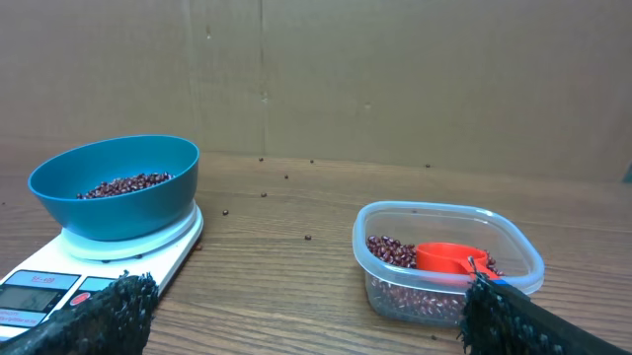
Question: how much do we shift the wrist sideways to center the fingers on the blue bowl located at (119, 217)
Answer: That's 18.6 cm left.

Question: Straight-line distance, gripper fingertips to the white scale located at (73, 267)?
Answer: It's 33.5 cm.

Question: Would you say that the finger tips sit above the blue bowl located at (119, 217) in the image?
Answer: No.

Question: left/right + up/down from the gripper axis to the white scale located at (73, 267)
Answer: It's 24.3 cm left and 14.6 cm down in the gripper's frame.

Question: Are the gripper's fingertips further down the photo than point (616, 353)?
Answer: No.

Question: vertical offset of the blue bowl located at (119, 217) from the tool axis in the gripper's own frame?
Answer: The up/down move of the end effector in its own frame that lines it up with the blue bowl located at (119, 217) is 9.1 cm down.

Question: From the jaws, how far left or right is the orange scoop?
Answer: 11.5 cm right or so.

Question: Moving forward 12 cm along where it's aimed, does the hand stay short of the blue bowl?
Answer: Yes

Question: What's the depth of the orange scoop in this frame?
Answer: I'd estimate 28.8 cm.

